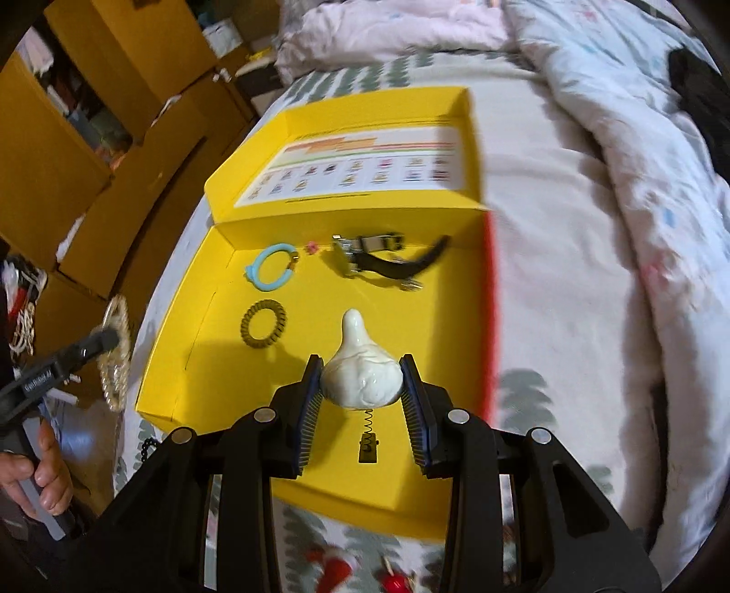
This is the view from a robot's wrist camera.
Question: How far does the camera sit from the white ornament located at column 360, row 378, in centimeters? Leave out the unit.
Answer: 9.8

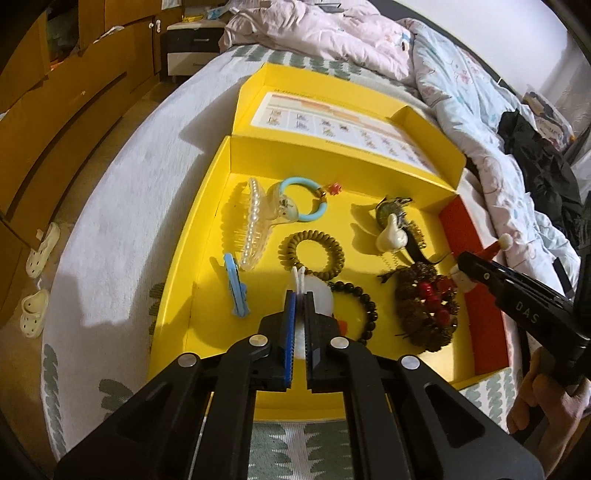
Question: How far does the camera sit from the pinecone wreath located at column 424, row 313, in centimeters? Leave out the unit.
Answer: 19.3

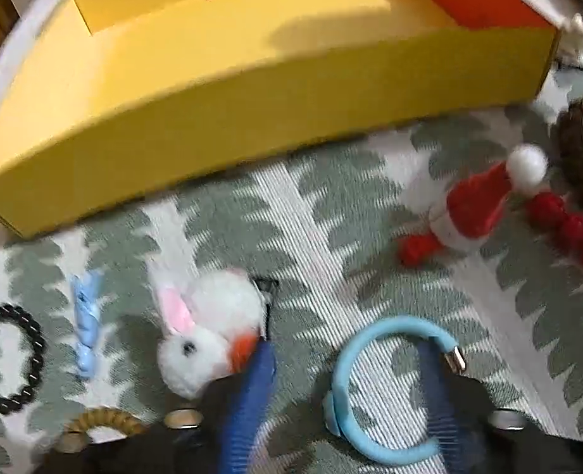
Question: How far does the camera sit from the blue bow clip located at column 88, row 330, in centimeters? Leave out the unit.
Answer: 17.0

